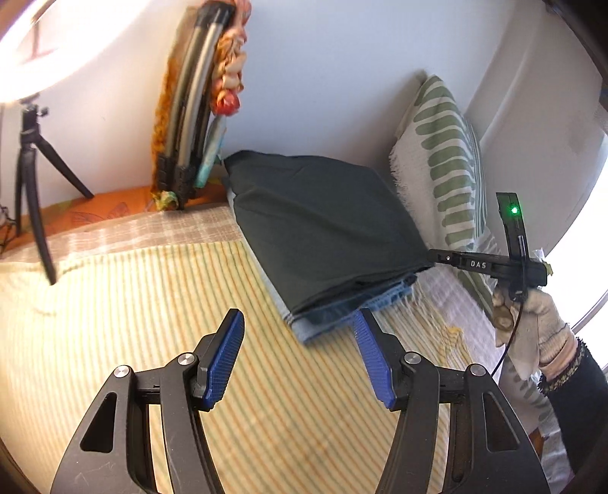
### In terms of depth, which comes first from the camera: point x=201, y=379 or point x=331, y=88?
Point x=201, y=379.

### Please report the distance between the lens and point x=256, y=299. Answer in meters. No need to be exact.
Approx. 0.25 m.

### distance from camera to point x=108, y=241? Answer in meters. No need to be exact.
Approx. 0.22 m.

### Figure out whether point x=204, y=182 or point x=465, y=163 is nearer the camera.
Point x=204, y=182.

### What's the distance from my viewpoint to point x=176, y=108? Answer in meters. No need to be exact.
Approx. 0.23 m.

